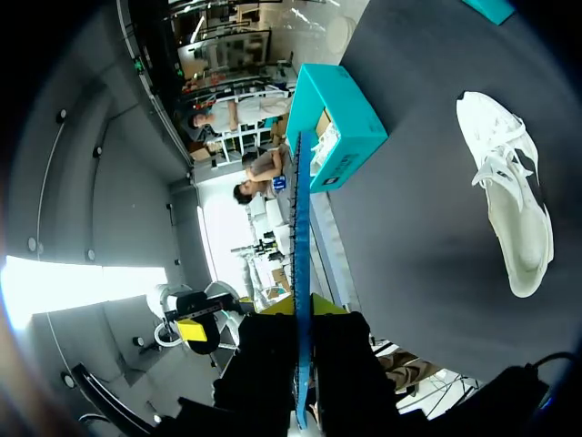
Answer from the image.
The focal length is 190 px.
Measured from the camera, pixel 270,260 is four thousand two hundred fifty-four millimetres away.
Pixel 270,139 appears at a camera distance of four thousand four hundred fifteen millimetres.
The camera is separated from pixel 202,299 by two hundred seventy-seven millimetres.
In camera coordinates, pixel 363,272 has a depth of seven hundred twenty millimetres.
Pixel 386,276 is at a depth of five hundred seventy-two millimetres.
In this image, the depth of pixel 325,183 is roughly six hundred forty-five millimetres.
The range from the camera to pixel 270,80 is two thousand five hundred forty-two millimetres.
